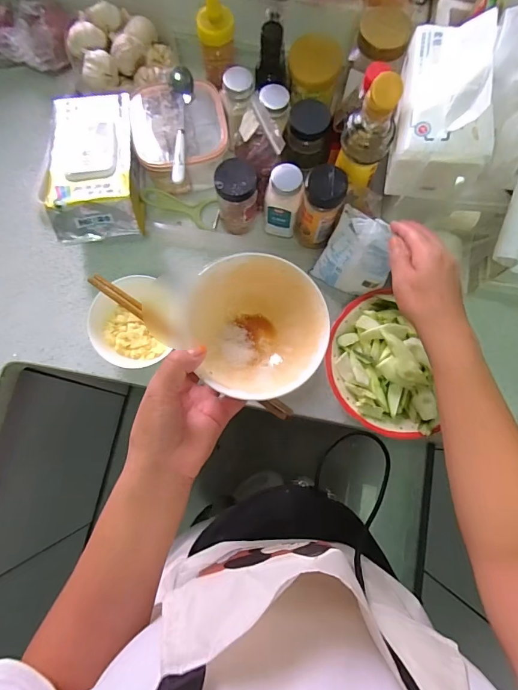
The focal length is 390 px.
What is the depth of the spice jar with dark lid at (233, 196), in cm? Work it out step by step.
Endpoints: (234, 157), (237, 234)
True span ~ 11.5 cm
Span in the image = sqrt((237 - 234)**2 + (234 - 157)**2) = 77 px
Depth = focal length * true span / span in the image = 390 * 11.5 / 77 = 58.2 cm
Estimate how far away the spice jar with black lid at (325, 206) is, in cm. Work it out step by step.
Endpoints: (331, 164), (310, 248)
True span ~ 12.3 cm
Span in the image = sqrt((331 - 310)**2 + (248 - 164)**2) = 87 px
Depth = focal length * true span / span in the image = 390 * 12.3 / 87 = 55.1 cm
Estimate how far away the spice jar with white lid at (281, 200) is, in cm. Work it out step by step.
Endpoints: (291, 163), (273, 235)
True span ~ 10.8 cm
Span in the image = sqrt((291 - 273)**2 + (235 - 163)**2) = 74 px
Depth = focal length * true span / span in the image = 390 * 10.8 / 74 = 56.9 cm
